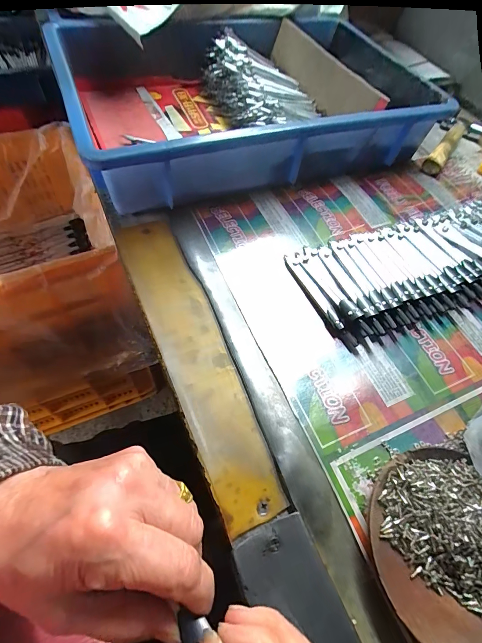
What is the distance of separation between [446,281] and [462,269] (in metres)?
0.028

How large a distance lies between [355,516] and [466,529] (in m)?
0.064

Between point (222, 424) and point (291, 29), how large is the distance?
0.501m

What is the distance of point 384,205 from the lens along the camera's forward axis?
1.291 ft

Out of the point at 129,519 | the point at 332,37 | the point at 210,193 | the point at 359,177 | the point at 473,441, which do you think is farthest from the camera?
the point at 332,37

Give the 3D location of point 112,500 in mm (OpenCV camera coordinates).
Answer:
(-55, 76, 138)

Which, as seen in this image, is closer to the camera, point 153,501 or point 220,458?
point 153,501

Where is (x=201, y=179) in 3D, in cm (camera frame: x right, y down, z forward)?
(-4.0, -14.5, 33.2)

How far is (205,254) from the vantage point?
1.051 feet

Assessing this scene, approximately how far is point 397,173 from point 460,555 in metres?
0.413

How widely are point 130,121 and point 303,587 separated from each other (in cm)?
53.4

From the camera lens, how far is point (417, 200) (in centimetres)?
40.5

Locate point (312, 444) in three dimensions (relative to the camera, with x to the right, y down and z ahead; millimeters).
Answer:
(53, 90, 238)

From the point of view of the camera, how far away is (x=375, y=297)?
29.7 cm

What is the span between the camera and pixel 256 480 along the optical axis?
8.89 inches

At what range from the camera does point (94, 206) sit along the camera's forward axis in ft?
1.799

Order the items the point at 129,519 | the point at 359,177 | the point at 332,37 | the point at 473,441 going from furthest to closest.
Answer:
the point at 332,37, the point at 359,177, the point at 473,441, the point at 129,519

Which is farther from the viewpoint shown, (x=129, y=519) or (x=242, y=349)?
(x=242, y=349)

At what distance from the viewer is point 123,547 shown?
129 mm

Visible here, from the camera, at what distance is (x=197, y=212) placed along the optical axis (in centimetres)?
35.2

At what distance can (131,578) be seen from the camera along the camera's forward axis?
130 mm

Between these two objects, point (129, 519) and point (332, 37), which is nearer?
point (129, 519)
